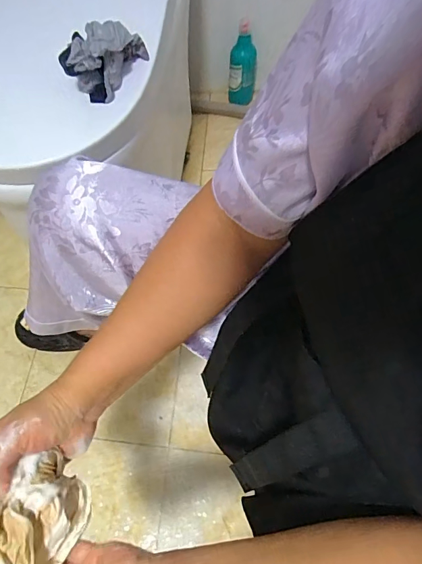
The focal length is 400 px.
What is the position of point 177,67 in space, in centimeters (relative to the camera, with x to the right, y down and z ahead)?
(-9.2, -48.3, 92.1)

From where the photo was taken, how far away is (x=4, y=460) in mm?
287

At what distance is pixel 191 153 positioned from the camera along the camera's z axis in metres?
1.14

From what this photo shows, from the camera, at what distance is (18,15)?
2.511 feet

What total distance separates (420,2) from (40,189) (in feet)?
1.04

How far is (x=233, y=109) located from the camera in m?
1.23

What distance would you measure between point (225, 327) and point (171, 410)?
0.42 m

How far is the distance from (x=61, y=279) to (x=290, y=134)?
276mm

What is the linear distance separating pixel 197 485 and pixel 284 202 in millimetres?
600

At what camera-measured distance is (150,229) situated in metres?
0.38

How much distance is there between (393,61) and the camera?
18.4 centimetres

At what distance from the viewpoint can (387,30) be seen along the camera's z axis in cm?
18.8

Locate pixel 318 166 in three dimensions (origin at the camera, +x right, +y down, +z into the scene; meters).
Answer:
(0.058, -0.065, 0.242)

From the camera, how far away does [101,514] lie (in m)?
0.68

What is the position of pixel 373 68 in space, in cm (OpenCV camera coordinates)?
(6.9, -9.4, 19.2)

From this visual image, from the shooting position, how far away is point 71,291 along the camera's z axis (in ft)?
1.40

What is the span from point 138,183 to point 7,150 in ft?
2.57

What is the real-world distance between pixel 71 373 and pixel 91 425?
0.05 metres
